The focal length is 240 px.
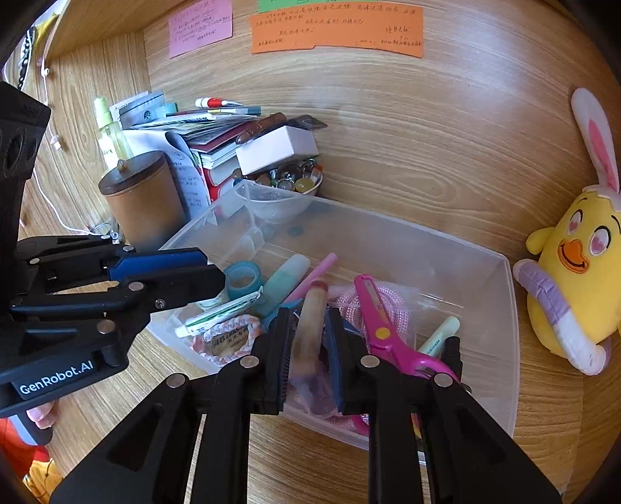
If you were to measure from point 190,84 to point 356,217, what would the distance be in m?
0.35

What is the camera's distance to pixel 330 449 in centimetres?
12.6

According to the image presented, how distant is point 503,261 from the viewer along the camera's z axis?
145 mm

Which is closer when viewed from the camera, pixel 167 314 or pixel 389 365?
pixel 389 365

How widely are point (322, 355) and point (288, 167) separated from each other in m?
0.22

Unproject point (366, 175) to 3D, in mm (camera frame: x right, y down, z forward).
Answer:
(75, -102, 280)

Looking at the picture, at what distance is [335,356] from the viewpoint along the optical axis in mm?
84

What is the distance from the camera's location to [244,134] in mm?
218

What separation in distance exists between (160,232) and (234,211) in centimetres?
10.2

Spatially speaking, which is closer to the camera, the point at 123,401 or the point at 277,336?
the point at 277,336

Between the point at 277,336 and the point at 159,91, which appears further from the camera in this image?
the point at 159,91

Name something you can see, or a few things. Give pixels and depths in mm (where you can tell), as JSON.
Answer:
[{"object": "white ointment tube", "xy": [221, 312], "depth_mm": 166}, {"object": "clear plastic bin", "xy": [509, 310]}, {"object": "red cap", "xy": [318, 285]}]

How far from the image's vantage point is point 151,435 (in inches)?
1.77

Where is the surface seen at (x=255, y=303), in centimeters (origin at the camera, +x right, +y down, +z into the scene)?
(-4.3, 3.9, 19.7)

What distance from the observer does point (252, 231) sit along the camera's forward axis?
25.8 cm

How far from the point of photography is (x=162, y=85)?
0.982ft

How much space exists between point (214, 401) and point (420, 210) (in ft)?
0.96

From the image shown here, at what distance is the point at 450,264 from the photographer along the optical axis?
0.578ft
